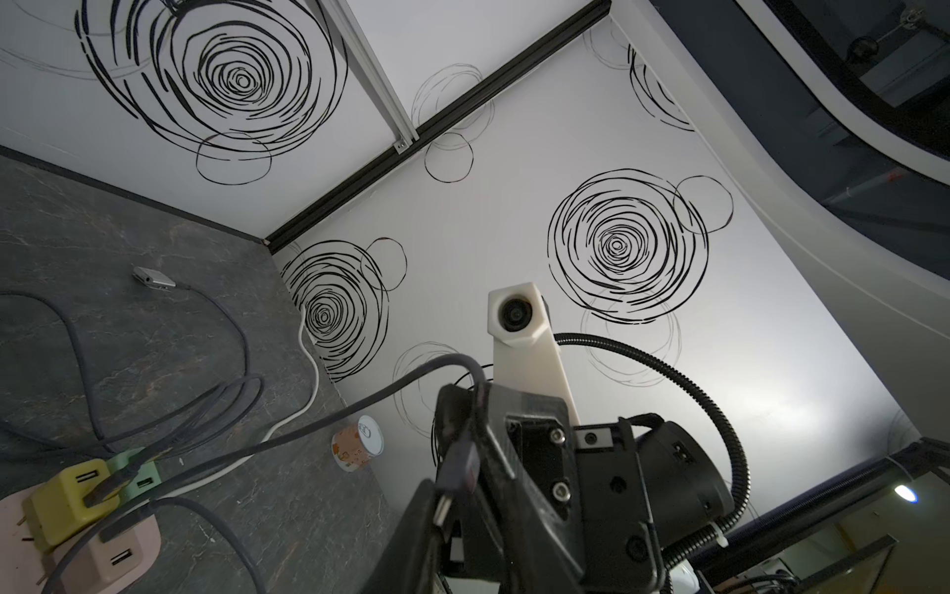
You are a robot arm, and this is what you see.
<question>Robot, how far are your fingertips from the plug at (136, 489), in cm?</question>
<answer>33.8 cm</answer>
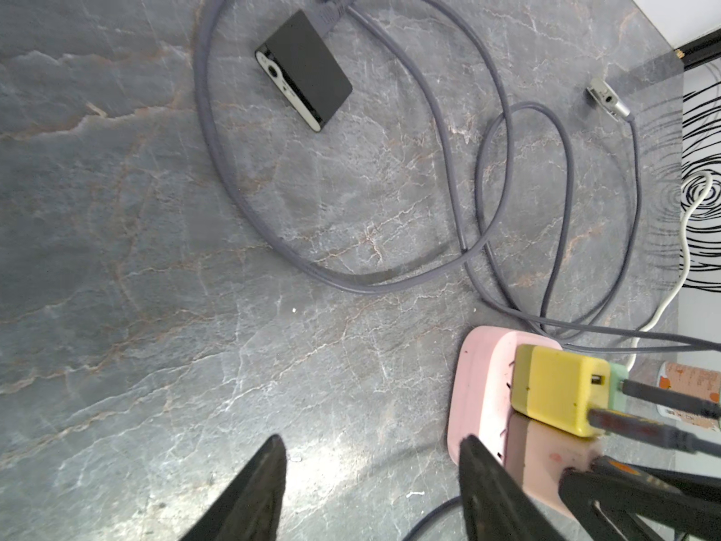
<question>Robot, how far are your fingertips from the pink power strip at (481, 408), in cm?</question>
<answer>12.6 cm</answer>
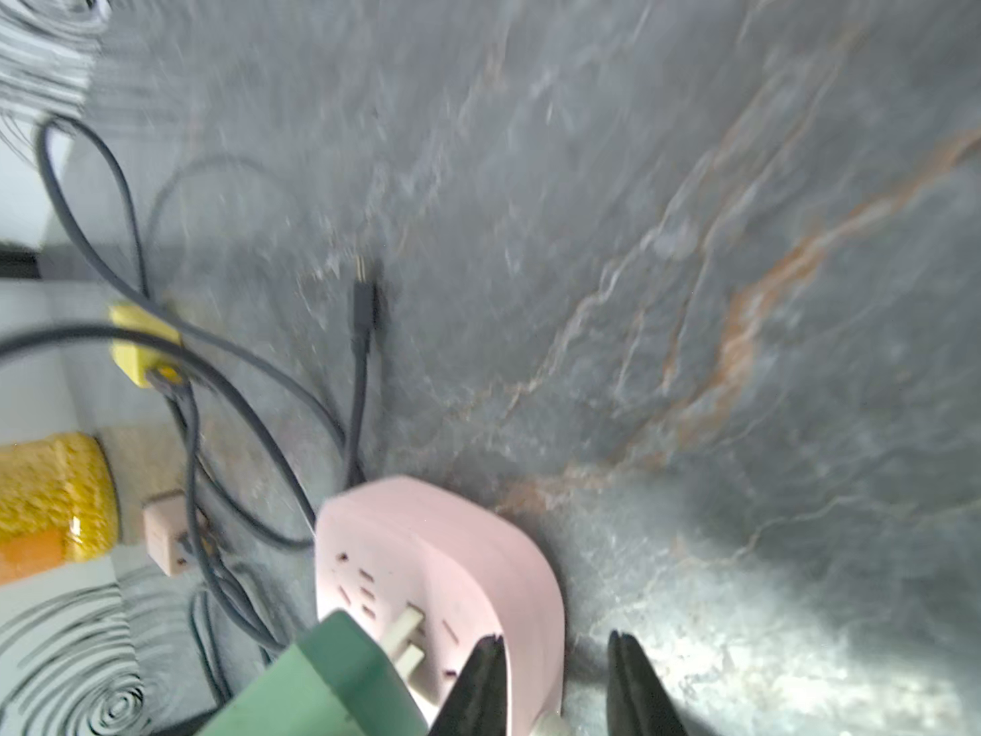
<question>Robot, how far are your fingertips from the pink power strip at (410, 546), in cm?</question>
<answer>5.8 cm</answer>
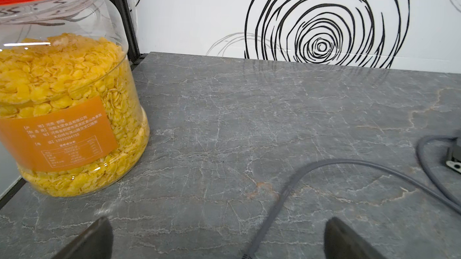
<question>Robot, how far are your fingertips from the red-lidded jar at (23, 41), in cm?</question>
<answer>18.3 cm</answer>
